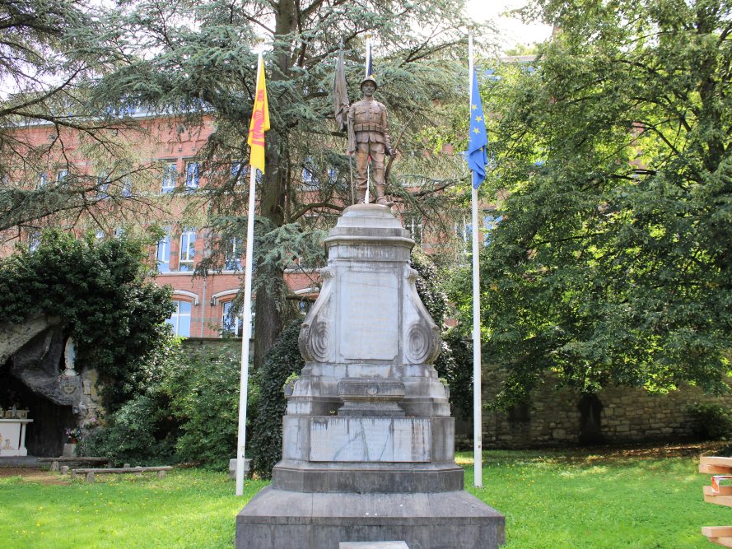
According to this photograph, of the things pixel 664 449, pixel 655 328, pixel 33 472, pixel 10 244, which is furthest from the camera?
pixel 10 244

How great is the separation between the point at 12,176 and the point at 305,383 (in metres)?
14.2

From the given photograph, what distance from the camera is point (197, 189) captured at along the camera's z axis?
19.1 meters

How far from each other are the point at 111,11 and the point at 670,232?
12920 millimetres

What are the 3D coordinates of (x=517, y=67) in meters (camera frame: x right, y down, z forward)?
(3.94, -5.39, 16.97)

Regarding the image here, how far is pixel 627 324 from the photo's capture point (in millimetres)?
13114

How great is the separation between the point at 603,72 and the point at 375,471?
11.4m

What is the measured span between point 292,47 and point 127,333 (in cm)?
912

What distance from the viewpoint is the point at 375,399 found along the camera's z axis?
23.3 ft

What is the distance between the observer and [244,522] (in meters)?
5.91

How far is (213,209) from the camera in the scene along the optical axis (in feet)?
61.2

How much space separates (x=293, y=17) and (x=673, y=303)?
12.5m

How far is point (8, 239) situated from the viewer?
18.0m

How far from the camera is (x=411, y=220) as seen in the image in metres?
18.3

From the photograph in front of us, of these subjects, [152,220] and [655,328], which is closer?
[655,328]

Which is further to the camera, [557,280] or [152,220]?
[152,220]

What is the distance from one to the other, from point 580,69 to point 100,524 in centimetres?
1257

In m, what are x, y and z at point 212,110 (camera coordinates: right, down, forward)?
(-3.93, -4.19, 16.69)

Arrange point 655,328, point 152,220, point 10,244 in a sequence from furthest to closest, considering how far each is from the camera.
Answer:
1. point 10,244
2. point 152,220
3. point 655,328

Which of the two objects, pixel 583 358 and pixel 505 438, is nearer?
pixel 583 358

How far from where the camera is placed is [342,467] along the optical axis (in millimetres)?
6723

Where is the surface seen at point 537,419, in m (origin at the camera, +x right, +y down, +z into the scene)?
(5.59, 4.73, 21.32)

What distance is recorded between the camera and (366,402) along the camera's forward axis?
712cm
